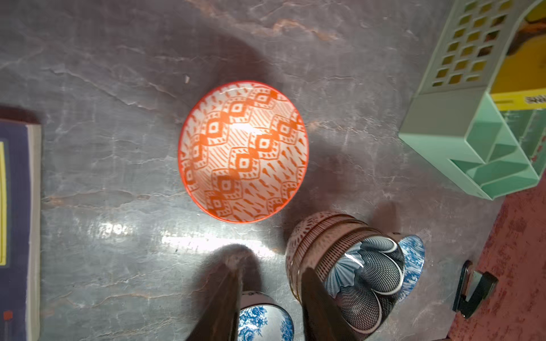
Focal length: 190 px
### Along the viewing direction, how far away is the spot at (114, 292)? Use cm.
19.6 centimeters.

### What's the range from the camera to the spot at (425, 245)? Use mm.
Estimated at 432 millimeters.

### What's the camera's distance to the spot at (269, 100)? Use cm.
The spot at (269, 100) sits about 17.8 centimeters away.

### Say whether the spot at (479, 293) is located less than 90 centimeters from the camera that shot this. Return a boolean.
true

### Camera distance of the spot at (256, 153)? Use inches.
It's 8.6 inches away.

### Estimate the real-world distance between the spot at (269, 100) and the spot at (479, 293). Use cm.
Roughly 75.0 centimeters.

